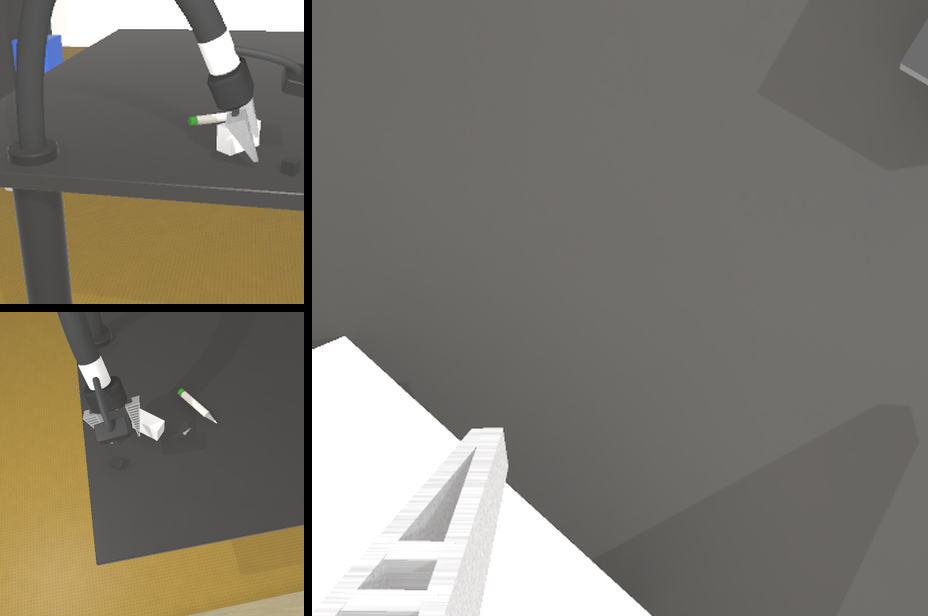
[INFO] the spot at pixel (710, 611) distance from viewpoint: 16.0 cm
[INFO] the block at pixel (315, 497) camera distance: 13.5 cm
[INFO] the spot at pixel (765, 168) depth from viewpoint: 13.9 cm
